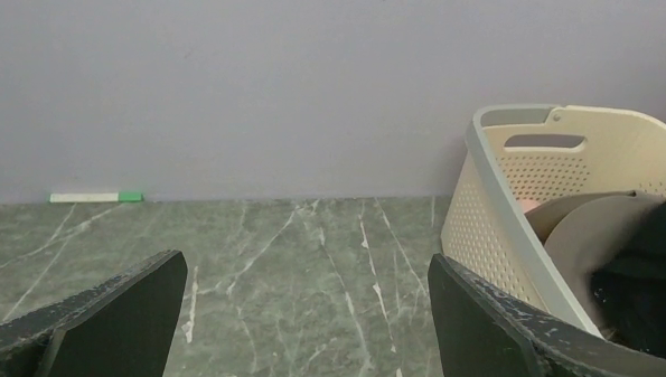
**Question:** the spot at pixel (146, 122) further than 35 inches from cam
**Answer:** no

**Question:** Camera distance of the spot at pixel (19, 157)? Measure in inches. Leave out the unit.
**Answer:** 23.7

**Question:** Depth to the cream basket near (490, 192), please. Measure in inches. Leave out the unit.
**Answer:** 19.1

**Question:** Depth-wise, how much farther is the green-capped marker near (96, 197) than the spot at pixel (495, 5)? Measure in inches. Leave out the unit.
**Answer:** 3.4

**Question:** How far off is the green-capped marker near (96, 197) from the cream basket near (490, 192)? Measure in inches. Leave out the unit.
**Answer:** 20.0

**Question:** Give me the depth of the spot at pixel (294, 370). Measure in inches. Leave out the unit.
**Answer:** 19.9

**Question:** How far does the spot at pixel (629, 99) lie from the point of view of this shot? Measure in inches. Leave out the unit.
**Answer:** 26.9

